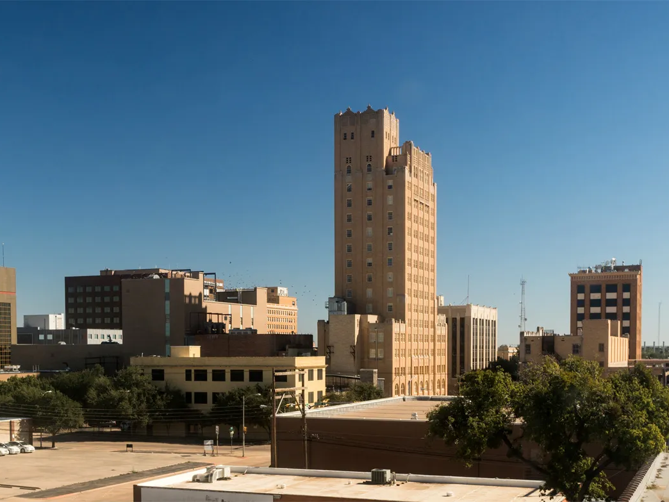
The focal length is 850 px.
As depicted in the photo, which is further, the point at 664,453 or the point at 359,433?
the point at 359,433

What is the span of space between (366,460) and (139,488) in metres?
22.4

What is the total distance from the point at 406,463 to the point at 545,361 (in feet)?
58.3

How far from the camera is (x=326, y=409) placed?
217 feet

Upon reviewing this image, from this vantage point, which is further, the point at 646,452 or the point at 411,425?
the point at 411,425

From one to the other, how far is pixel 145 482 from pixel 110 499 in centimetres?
2490

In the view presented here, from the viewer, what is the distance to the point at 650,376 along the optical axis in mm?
41415

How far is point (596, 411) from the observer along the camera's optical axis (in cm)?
3658

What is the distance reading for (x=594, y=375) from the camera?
4051 centimetres

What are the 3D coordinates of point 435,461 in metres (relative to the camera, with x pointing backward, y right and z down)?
(-55.61, 6.50, 13.65)

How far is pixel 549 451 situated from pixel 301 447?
26.4 meters

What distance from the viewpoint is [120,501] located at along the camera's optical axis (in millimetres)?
62618

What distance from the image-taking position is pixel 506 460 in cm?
5341

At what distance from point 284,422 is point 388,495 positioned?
25.9 m

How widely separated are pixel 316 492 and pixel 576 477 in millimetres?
11375

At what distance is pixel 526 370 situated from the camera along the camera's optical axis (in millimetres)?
41570

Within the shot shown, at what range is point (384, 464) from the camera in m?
57.7

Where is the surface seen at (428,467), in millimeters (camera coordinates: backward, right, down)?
(-55833, 6074, 14047)

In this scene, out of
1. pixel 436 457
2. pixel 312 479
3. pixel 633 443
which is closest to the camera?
pixel 633 443

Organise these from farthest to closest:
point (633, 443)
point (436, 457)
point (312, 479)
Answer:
point (436, 457), point (312, 479), point (633, 443)

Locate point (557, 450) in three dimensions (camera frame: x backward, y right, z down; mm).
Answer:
(-37621, 9631, 8649)

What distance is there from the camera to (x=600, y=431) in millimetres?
36339

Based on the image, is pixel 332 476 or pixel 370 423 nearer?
pixel 332 476
